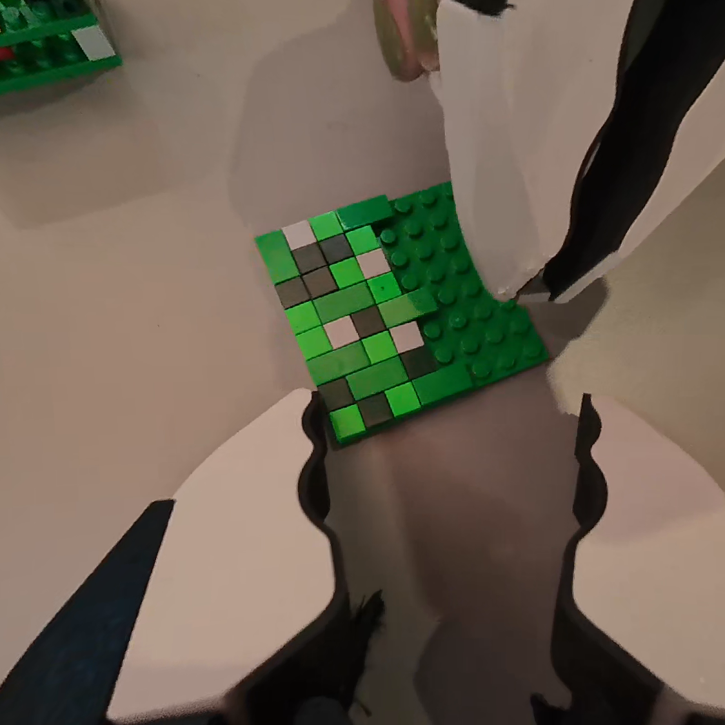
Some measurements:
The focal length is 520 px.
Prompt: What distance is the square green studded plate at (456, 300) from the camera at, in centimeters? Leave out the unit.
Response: 15.2

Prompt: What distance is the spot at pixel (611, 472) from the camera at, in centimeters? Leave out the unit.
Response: 8.8

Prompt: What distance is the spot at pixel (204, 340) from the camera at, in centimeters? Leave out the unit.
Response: 15.9

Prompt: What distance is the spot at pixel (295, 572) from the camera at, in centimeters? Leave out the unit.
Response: 7.6

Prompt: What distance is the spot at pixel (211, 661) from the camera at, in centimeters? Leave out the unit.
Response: 6.4

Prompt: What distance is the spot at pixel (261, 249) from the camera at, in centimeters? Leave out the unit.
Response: 16.1

